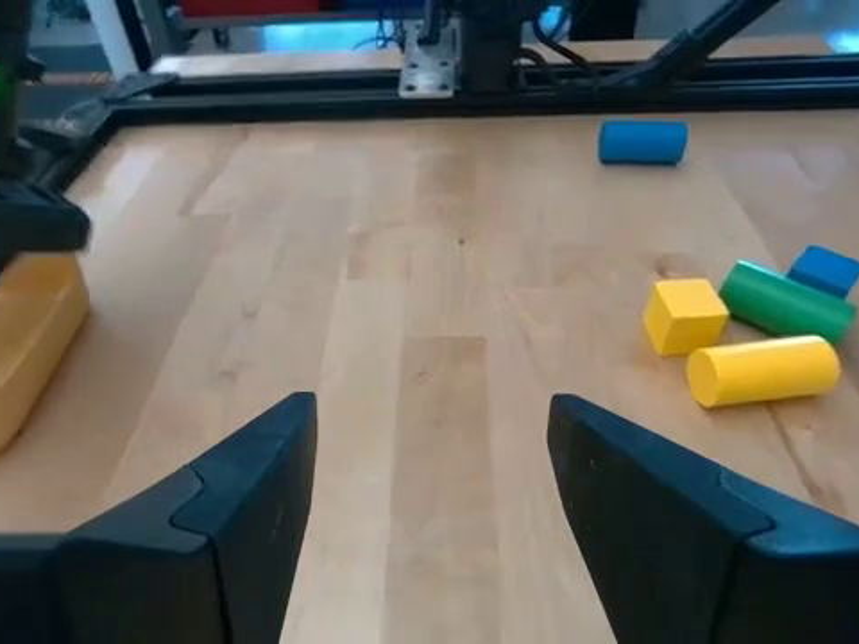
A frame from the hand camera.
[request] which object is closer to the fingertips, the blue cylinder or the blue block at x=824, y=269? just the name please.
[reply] the blue block
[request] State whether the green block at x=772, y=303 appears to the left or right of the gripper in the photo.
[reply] right
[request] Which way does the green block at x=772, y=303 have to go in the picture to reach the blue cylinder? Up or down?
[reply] up
